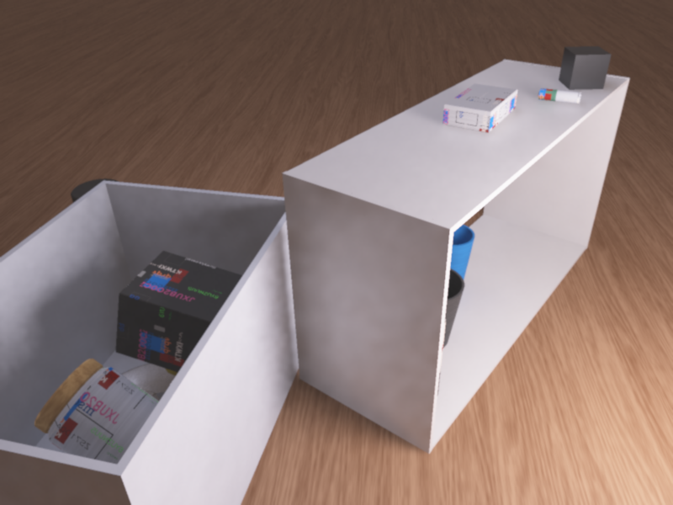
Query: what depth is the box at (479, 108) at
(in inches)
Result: 25.4
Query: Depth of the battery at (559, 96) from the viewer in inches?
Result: 28.4
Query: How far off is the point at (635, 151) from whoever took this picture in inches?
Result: 50.9
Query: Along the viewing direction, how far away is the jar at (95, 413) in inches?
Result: 19.5
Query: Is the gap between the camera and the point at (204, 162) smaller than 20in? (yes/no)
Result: no
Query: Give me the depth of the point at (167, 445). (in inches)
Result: 16.2
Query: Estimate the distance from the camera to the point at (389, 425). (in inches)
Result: 25.4
